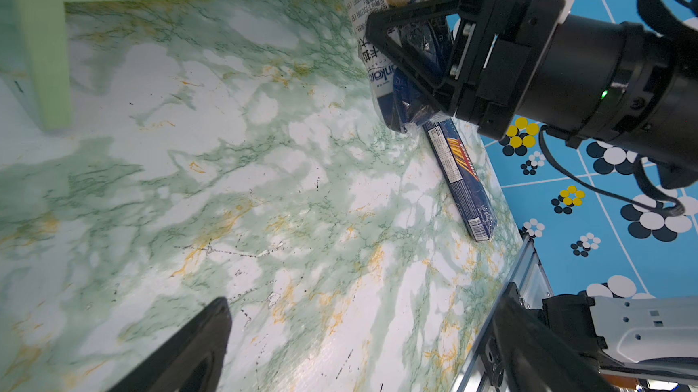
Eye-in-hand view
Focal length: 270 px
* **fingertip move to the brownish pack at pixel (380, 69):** right by 1.7 cm, up by 5.3 cm and forward by 13.7 cm
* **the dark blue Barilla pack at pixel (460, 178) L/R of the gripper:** right
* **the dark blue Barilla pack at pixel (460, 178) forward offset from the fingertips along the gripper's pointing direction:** 34.9 cm
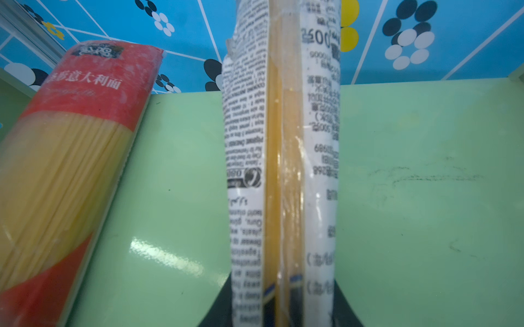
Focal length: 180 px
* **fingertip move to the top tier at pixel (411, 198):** right by 9.9 cm, up by 0.6 cm and forward by 4.5 cm
